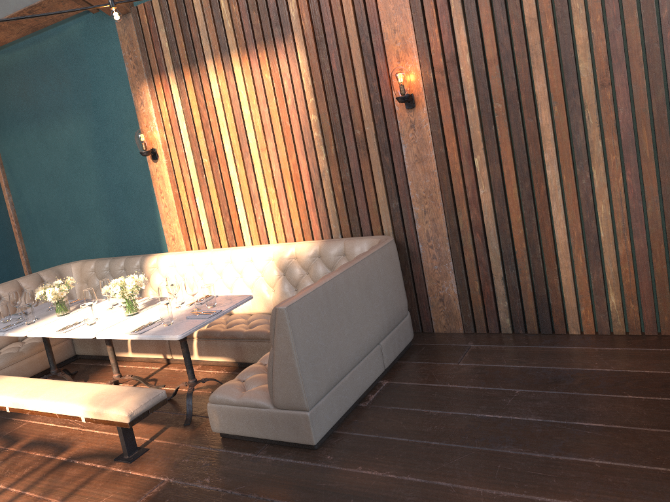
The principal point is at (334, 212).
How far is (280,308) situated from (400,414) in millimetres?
1039

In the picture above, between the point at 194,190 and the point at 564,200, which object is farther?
the point at 194,190

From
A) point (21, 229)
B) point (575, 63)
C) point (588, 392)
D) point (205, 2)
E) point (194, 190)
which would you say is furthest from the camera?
point (21, 229)

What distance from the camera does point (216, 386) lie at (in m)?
4.42

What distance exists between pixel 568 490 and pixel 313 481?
1.22 meters

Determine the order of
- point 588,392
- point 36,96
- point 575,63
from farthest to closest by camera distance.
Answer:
point 36,96, point 575,63, point 588,392

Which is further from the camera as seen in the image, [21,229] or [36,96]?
[21,229]

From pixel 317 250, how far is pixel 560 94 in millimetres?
2205

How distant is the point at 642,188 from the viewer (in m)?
3.77

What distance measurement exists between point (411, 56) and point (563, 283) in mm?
1967

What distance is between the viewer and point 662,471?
2543 mm

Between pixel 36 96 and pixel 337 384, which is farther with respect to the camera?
pixel 36 96

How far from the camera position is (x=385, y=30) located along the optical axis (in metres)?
4.34

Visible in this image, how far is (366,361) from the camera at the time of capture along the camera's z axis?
379cm

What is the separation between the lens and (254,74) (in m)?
4.97

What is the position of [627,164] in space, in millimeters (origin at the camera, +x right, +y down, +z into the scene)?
(1886, -307, 3730)

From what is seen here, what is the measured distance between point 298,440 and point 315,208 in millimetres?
2157

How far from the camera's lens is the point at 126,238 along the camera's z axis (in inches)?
248

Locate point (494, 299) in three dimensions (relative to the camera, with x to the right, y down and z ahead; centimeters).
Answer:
(120, 66, 437)

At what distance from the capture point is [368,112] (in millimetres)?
4532

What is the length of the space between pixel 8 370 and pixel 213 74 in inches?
126

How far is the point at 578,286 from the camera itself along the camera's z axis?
13.2ft

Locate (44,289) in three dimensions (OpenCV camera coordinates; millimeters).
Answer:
(-2379, 632, 4735)
